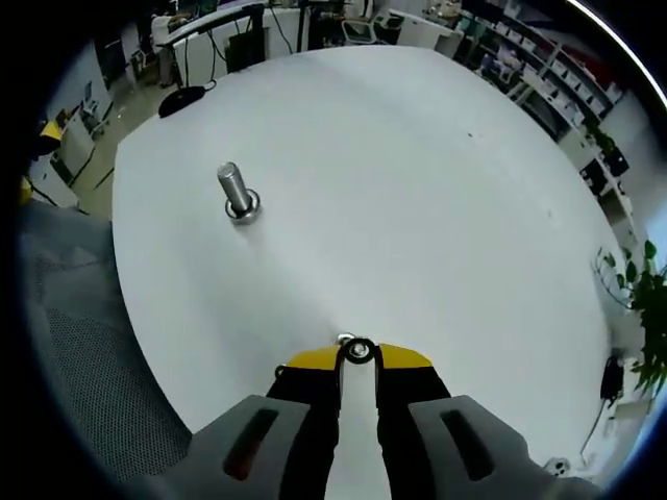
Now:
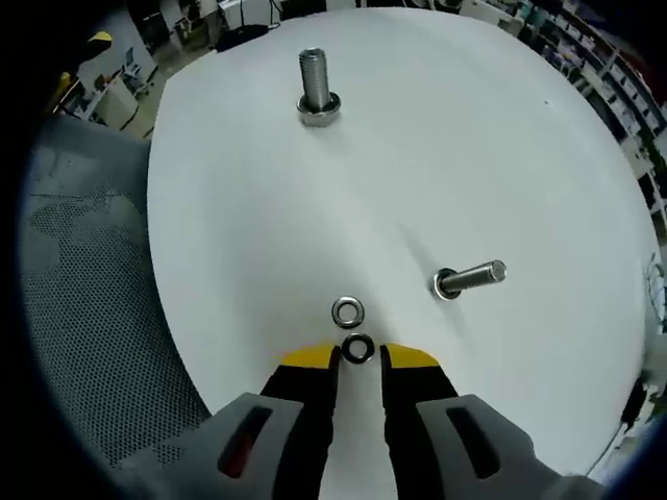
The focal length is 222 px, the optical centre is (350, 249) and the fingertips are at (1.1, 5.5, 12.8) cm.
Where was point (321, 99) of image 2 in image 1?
[243, 202]
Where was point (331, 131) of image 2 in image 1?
[257, 225]
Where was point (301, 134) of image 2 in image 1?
[232, 233]
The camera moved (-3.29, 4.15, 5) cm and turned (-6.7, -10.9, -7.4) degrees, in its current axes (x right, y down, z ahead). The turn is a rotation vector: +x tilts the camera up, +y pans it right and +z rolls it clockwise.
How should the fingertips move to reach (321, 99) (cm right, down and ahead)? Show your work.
Match in image 1: (243, 202)
Lens distortion: too large to triangulate
Depth by eye ≈ 14.2 cm
Right of the camera ≈ -2.2 cm
Down from the camera ≈ -11.6 cm
From the fingertips = (right, down, depth) - fingertips = (-2.2, -11.6, 14.2) - (1.1, 5.5, 12.8) = (-3.3, -17.1, 1.4) cm
Would closing now pinch that exact spot? no
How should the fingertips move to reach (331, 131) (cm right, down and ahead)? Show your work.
Match in image 1: (257, 225)
Lens distortion: too large to triangulate
Depth by eye ≈ 16.1 cm
Right of the camera ≈ -1.5 cm
Down from the camera ≈ -9.5 cm
From the fingertips = (right, down, depth) - fingertips = (-1.5, -9.5, 16.1) - (1.1, 5.5, 12.8) = (-2.6, -15.0, 3.3) cm
Would closing now pinch that exact spot? no
